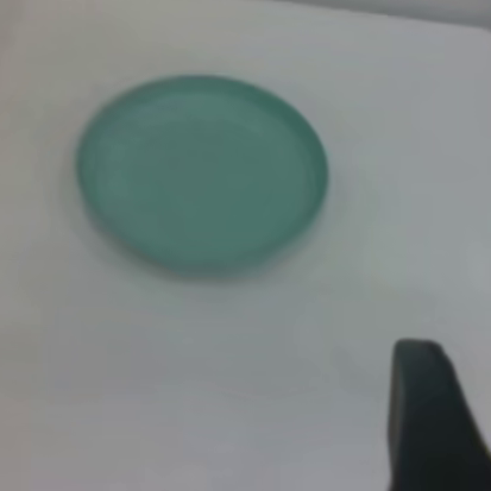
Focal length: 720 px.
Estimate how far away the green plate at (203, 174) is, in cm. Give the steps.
Actual span ≈ 20.6 cm
Edge pixels: (77, 174), (327, 174)
Apparent span = 327 - 77 = 250 px
Depth = focal length × actual span / apparent span = 720 × 20.6 / 250 = 59.3 cm
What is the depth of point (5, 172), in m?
0.596
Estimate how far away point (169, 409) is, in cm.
48.2
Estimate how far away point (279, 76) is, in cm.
70.6
